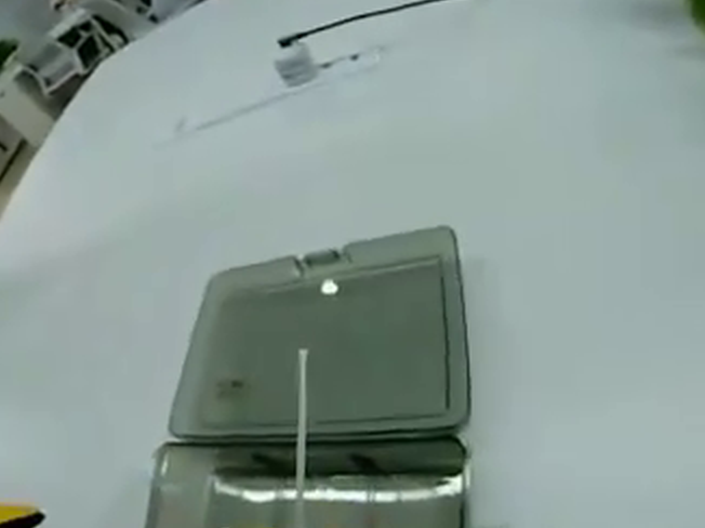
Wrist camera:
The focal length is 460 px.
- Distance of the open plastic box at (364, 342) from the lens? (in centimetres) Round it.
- ~24 centimetres
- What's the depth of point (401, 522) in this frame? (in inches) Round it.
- ~8 inches
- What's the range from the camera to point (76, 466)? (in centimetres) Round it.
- ~29 centimetres
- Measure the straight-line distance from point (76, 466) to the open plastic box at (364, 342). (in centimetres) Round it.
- ~26 centimetres
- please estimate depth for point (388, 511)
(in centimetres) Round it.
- ~20 centimetres
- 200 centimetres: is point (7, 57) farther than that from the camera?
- Yes
